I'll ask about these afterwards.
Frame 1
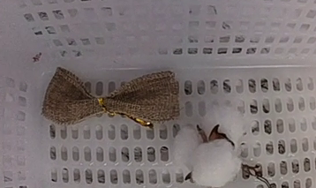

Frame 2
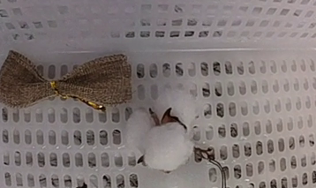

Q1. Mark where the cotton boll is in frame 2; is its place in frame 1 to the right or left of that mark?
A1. right

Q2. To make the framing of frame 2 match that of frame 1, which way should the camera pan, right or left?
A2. left

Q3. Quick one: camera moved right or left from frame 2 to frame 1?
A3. left

